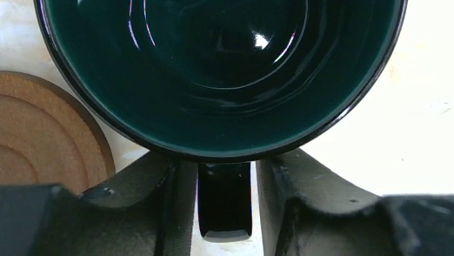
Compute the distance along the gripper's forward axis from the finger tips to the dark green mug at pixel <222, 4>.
Around 2.9 centimeters.
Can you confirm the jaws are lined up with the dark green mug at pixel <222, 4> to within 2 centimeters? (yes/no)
No.
